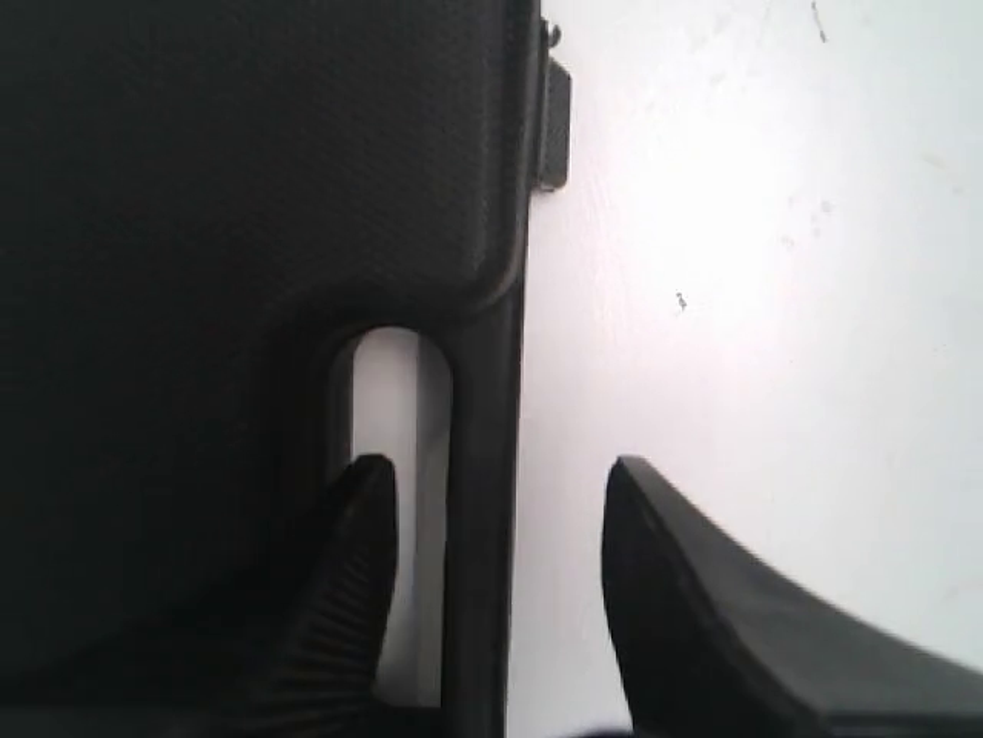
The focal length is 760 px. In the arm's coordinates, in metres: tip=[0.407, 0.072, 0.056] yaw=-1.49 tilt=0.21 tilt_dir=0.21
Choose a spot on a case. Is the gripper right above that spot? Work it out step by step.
Case: at (231, 185)
Going straight down, the gripper lands at: (499, 480)
Gap right in the image ≈ -0.048 m
Gap up in the image ≈ 0.057 m
Image right, in the arm's axes = (cos(yaw), sin(yaw)) = (cos(-1.49), sin(-1.49)) = (0.081, -0.997)
Image up, in the arm's axes = (-sin(yaw), cos(yaw)) = (0.997, 0.081)
Move = gap right * image right + gap up * image up = -0.048 * (0.081, -0.997) + 0.057 * (0.997, 0.081) = (0.053, 0.052) m
Goal = tip + move = (0.407, 0.072) + (0.053, 0.052) = (0.460, 0.124) m
Distance to move = sqrt(0.053^2 + 0.052^2) = 0.074 m
Lined up (within 0.02 m)? 0.074 >= 0.02, so no
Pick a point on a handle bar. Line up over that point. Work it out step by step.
Handle bar: at (486, 385)
Going straight down, the gripper lands at: (499, 480)
Gap right in the image ≈ -0.003 m
Gap up in the image ≈ 0.019 m
Image right, in the arm's axes = (cos(yaw), sin(yaw)) = (cos(-1.49), sin(-1.49)) = (0.081, -0.997)
Image up, in the arm's axes = (-sin(yaw), cos(yaw)) = (0.997, 0.081)
Move = gap right * image right + gap up * image up = -0.003 * (0.081, -0.997) + 0.019 * (0.997, 0.081) = (0.019, 0.005) m
Goal = tip + move = (0.407, 0.072) + (0.019, 0.005) = (0.426, 0.077) m
Distance to move = sqrt(0.019^2 + 0.005^2) = 0.01965 m
Already lined up (within 0.02 m)? 0.01965 < 0.02, so yes
